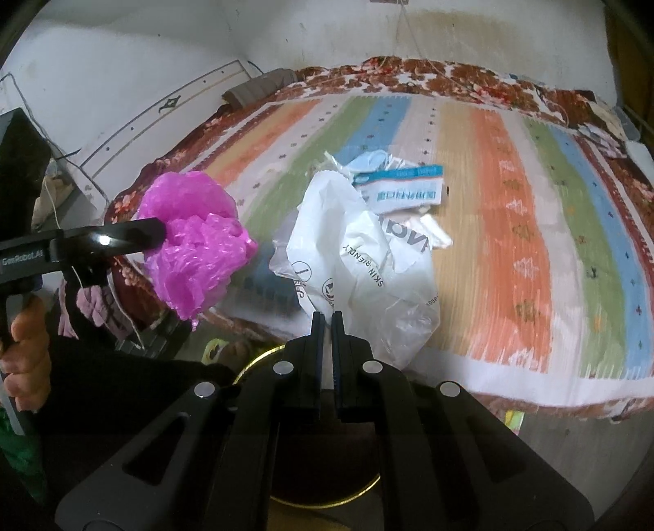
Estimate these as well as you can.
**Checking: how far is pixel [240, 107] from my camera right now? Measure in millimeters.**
That's 1018 millimeters.

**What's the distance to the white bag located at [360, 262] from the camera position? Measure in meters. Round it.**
It's 0.13 meters away.

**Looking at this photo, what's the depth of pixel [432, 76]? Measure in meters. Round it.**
Estimated at 0.78 meters.

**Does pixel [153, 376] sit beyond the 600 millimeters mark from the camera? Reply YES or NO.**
NO.

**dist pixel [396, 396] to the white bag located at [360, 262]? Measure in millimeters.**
Around 79 millimeters, point to point.

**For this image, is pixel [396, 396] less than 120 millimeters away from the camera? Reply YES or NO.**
YES.

